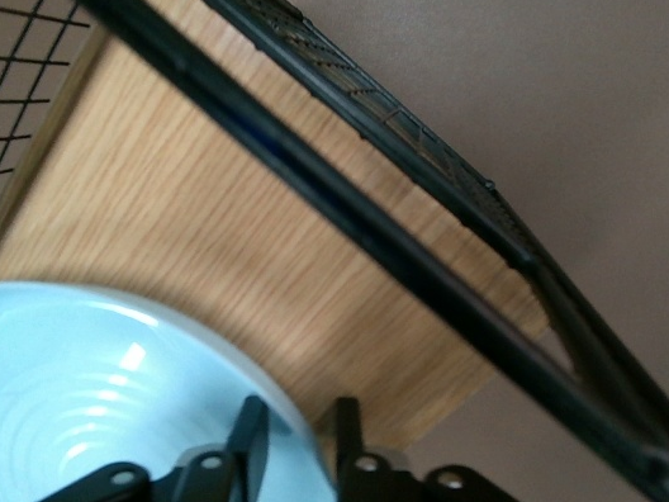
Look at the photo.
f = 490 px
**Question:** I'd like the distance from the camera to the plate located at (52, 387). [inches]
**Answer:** 6.3 inches, roughly.

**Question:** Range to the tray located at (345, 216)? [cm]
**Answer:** The tray located at (345, 216) sits about 8.1 centimetres away.

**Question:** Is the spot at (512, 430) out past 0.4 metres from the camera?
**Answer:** no

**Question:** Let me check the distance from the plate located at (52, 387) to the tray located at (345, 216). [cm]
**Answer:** 13.3 centimetres

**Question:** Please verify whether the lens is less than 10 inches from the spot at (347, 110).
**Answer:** yes

